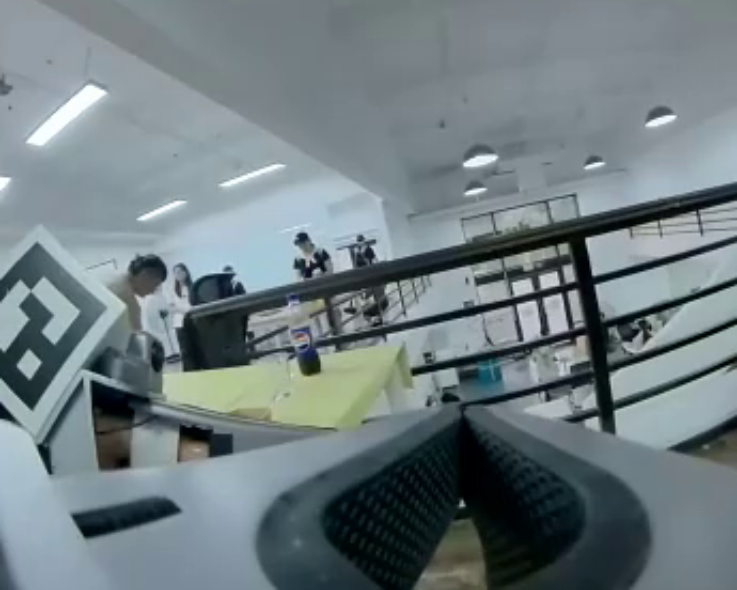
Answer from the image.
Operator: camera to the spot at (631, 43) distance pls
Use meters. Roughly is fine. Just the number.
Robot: 2.6
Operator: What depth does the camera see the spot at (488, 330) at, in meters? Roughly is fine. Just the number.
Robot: 7.5
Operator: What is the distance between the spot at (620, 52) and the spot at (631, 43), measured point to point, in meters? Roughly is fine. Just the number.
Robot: 0.2
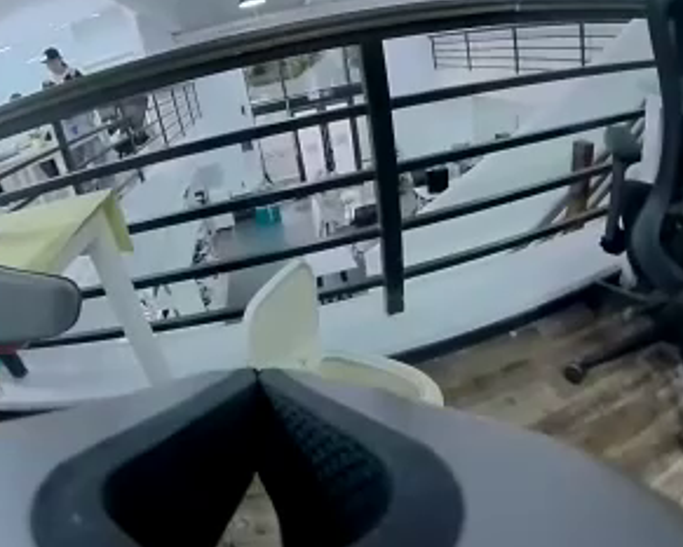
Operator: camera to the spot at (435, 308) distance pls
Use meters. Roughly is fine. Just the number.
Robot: 1.2
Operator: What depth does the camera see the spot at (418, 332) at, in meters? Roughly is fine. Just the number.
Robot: 1.2
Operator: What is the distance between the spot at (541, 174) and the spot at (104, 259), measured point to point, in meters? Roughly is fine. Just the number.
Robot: 3.1
